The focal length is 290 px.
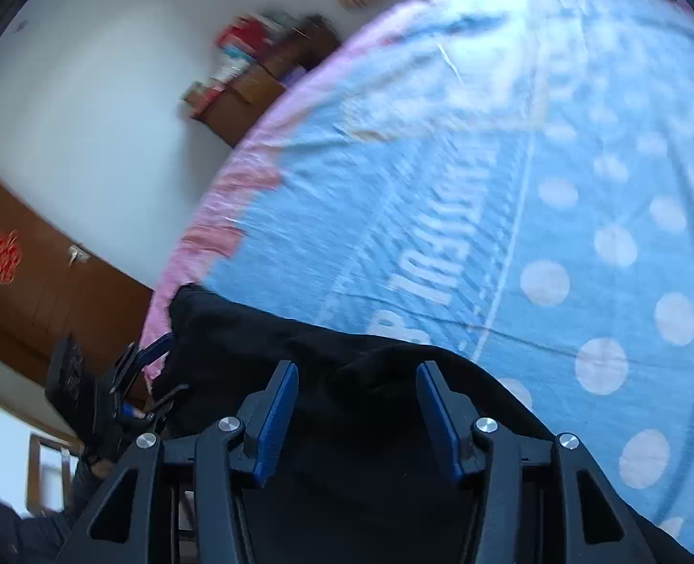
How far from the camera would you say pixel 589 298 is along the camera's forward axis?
120 millimetres

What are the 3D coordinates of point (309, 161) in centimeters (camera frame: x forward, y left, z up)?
(38.5, 5.4, 17.0)

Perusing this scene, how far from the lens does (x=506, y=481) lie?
0.159ft

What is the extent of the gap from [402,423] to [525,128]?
0.258m

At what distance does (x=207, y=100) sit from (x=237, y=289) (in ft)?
6.084

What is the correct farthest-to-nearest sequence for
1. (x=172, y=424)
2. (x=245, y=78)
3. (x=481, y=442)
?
(x=245, y=78), (x=172, y=424), (x=481, y=442)

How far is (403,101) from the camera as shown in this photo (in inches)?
13.05

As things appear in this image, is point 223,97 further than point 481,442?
Yes

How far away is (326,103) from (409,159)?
287mm

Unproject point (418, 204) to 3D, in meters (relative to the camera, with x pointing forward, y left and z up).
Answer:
(0.229, -0.058, 0.064)

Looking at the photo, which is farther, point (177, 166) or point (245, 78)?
point (177, 166)

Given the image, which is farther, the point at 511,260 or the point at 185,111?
the point at 185,111

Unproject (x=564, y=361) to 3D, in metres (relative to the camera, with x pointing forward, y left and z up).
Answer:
(0.116, -0.111, -0.040)

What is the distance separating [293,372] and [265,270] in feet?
0.719

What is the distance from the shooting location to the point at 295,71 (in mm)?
1658

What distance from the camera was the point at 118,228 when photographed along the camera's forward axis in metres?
1.491

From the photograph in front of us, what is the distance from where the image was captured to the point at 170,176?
1.690 metres

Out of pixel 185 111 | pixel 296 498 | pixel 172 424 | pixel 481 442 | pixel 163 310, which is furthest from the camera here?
pixel 185 111

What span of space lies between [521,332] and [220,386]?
229 millimetres

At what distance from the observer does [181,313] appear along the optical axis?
0.948ft

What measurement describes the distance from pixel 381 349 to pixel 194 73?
2.462 m

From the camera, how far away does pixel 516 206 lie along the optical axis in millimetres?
175

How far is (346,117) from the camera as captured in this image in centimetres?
39.2
